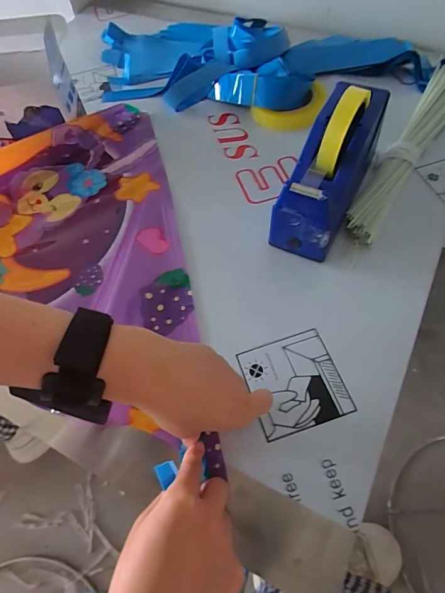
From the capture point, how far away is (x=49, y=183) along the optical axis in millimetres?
550

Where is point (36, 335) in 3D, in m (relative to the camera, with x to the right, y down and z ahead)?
(-0.107, 0.022, 0.218)

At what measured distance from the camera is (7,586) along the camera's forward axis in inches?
27.67

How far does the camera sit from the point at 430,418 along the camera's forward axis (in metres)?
0.789

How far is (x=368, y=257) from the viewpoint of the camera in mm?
446

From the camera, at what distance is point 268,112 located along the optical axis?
0.571 metres

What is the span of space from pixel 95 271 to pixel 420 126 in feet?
1.602

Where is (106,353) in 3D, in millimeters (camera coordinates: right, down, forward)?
(-71, 35, 233)

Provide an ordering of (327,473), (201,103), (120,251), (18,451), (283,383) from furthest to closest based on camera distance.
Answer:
1. (18,451)
2. (201,103)
3. (120,251)
4. (283,383)
5. (327,473)

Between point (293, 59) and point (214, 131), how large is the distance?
18.8cm

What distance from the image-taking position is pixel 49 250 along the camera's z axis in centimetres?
49.0

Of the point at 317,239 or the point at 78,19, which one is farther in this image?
the point at 78,19

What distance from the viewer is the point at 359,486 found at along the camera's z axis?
0.331 meters

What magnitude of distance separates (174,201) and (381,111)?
278 mm

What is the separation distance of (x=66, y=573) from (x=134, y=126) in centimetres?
80.5

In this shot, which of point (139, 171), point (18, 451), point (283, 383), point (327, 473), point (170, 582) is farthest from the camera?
point (18, 451)

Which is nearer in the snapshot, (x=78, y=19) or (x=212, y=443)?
(x=212, y=443)

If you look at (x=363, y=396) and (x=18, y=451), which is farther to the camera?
(x=18, y=451)

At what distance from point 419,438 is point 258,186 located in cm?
61.7

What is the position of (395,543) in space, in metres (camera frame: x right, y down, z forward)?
(0.312, 0.447, 0.686)

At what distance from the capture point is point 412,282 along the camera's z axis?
1.407 feet

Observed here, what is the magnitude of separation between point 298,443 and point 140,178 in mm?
406

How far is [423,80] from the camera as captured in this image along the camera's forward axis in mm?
611
